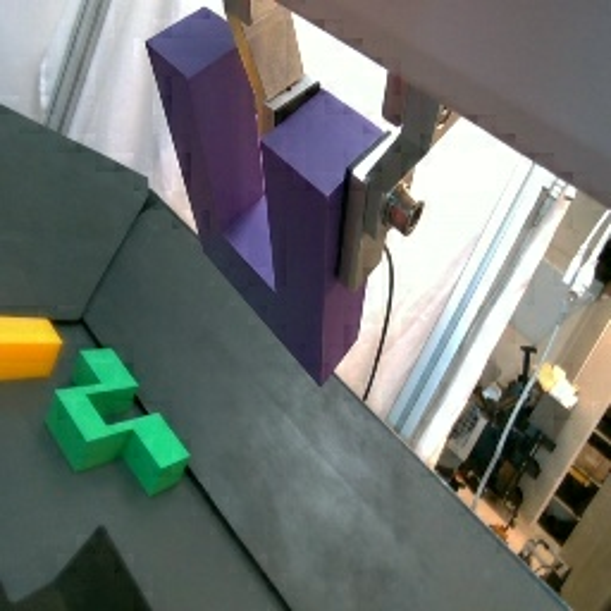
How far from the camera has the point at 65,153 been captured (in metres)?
0.53

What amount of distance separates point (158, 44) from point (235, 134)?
0.04 meters

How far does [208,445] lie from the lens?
1.512 ft

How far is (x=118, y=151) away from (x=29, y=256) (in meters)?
0.40

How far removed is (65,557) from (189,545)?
11.4 cm

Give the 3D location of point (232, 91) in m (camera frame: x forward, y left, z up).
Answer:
(0.157, 0.028, 0.069)

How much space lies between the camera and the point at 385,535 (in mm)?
421

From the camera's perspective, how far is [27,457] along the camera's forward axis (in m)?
0.34

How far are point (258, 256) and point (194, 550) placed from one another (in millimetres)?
294

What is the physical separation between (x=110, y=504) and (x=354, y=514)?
258mm

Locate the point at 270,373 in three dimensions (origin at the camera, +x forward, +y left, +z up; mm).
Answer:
(510, 37, -67)

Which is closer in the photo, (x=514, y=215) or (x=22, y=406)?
(x=22, y=406)

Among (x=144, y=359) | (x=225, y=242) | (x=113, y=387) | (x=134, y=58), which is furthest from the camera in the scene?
(x=134, y=58)

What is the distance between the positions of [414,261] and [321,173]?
46.9 cm

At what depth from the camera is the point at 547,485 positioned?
301.4cm

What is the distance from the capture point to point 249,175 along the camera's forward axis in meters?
0.19

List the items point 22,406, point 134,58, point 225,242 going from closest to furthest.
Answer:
1. point 225,242
2. point 22,406
3. point 134,58

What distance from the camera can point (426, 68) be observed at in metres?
0.07

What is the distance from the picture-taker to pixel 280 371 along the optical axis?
1.685 feet

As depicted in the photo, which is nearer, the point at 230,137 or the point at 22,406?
the point at 230,137

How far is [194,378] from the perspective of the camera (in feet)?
1.65

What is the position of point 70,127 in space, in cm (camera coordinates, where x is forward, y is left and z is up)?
(86.2, 53.1, 31.6)
